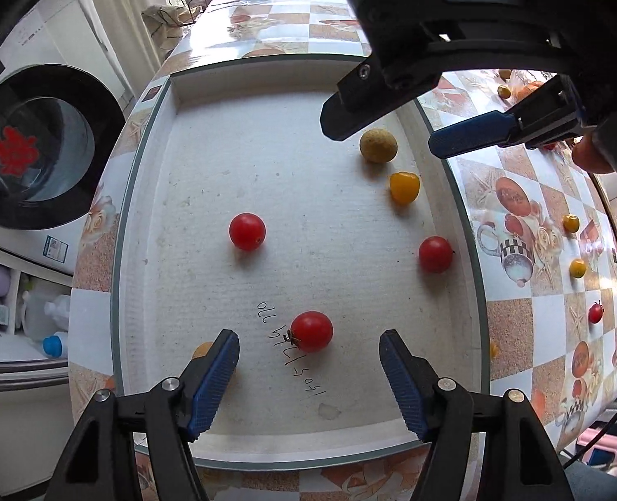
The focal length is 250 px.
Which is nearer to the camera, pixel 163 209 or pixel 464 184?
pixel 163 209

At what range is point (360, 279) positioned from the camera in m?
0.15

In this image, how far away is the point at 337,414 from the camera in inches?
4.99

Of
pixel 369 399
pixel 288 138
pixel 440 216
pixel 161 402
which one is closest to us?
pixel 161 402

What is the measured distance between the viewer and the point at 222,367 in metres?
0.09

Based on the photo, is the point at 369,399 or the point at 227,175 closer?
the point at 369,399

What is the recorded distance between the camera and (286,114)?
19.2cm

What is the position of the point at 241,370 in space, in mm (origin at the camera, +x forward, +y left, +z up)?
(132, 39, -69)

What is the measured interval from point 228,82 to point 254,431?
0.915 ft

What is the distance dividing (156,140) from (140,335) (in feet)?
0.48

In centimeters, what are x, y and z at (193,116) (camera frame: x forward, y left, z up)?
(19.2, 10.4, 12.4)

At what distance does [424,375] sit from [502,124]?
129 millimetres

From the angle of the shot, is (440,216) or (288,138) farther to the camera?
(288,138)

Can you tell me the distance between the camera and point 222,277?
148 millimetres

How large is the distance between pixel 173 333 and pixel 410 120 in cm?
23.6

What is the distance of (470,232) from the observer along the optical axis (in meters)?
0.13

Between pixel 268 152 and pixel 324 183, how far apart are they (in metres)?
0.05

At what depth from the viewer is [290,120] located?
18.9 centimetres

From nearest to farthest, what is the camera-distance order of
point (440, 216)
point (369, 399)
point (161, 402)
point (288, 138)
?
1. point (161, 402)
2. point (369, 399)
3. point (440, 216)
4. point (288, 138)

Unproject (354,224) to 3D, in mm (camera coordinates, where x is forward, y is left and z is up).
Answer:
(162, -30, 17)

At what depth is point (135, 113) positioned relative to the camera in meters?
0.20

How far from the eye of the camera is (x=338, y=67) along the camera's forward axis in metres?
0.19

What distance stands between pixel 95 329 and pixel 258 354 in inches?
5.27
